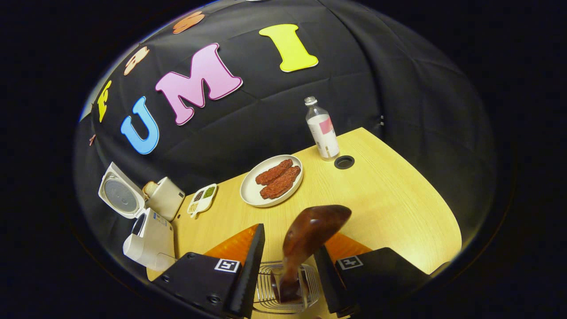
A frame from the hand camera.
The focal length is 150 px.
camera range to the small divided dish at (201, 197) - 50.1 cm
the spot at pixel (266, 258) distance from viewpoint - 21.4 cm
the bottle at (323, 130) range from camera - 32.3 cm
depth of the spoon handle at (312, 226) - 6.4 cm
foreground pick, the spot at pixel (315, 165) vs the spot at pixel (357, 103) - The spot at pixel (315, 165)
distance from the spot at pixel (315, 165) to the spoon handle at (312, 226) - 33.2 cm
depth order the spot at pixel (352, 257) vs the white box at (166, 197) - farther - The white box at (166, 197)
the spot at pixel (234, 63) depth - 38.6 cm
